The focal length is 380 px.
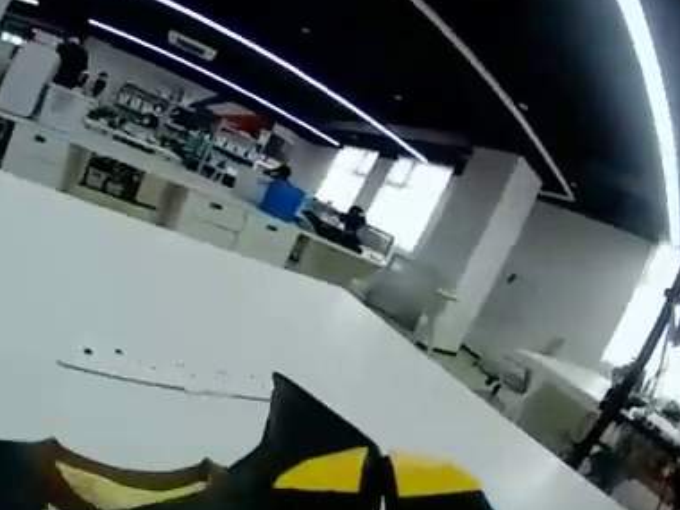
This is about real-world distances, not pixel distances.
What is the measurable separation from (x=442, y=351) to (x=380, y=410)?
4263 millimetres

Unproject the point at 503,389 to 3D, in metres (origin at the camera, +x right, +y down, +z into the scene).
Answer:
(1.322, 1.076, 2.716)

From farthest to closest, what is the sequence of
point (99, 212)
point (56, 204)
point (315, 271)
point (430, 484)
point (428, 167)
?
point (428, 167), point (315, 271), point (99, 212), point (56, 204), point (430, 484)

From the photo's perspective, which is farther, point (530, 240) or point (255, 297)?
point (530, 240)

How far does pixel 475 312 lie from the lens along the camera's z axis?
4457 millimetres

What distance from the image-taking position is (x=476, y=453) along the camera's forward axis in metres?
0.438

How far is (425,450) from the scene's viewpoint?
0.402 m

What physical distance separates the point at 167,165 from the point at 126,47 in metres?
4.375

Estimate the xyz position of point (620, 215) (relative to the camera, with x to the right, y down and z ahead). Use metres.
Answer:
(3.626, -0.615, 3.936)

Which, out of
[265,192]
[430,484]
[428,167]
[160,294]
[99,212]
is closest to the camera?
[430,484]

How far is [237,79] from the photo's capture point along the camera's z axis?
566.9cm

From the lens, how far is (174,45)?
5.068 m

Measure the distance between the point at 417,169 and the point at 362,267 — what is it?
3.191m

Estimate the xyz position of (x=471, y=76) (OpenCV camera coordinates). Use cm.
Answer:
(126.8, -183.0, 332.9)

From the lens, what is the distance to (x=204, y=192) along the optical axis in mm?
2107

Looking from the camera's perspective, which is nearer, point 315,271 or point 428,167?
point 315,271

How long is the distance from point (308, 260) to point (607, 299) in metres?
3.609

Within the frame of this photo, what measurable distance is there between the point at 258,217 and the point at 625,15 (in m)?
2.414

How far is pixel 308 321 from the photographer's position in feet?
2.290

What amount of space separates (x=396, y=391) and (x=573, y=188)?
4.961 m

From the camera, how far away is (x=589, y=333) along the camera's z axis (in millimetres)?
3784

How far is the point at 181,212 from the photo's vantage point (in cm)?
206.6

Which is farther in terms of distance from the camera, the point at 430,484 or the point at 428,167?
the point at 428,167
